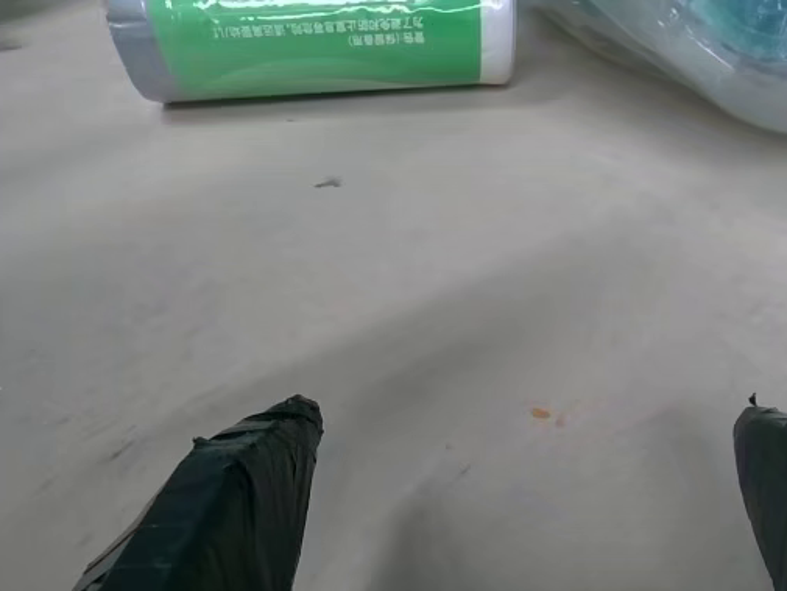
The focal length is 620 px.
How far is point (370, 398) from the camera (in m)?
0.14
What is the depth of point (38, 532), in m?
0.12
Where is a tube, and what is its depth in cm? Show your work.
Position in the image: (307, 44)
Edge pixels: (117, 52), (513, 52)
Size in pixels = 513 - 117 = 396 px
Real size ~ 14.5 cm
Distance from the camera = focal length * real size / size in pixels = 620 * 14.5 / 396 = 22.7 cm
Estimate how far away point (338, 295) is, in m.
0.17
